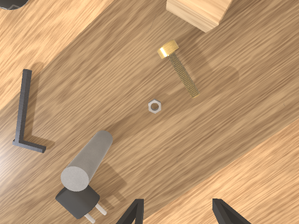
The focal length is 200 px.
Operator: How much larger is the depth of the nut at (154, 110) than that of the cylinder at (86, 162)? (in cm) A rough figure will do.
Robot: 5 centimetres
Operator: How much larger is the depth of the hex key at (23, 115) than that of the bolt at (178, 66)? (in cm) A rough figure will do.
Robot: 3 centimetres
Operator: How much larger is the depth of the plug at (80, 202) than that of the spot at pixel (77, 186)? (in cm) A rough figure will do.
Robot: 7 centimetres
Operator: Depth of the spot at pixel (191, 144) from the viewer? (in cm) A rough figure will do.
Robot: 22 centimetres
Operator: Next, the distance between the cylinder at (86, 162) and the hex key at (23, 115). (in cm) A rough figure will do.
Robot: 11 centimetres
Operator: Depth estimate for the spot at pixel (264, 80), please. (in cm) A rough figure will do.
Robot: 19 centimetres
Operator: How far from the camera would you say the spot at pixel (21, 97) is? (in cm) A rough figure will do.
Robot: 20 centimetres
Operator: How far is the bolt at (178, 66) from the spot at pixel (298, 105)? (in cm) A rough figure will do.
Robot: 13 centimetres
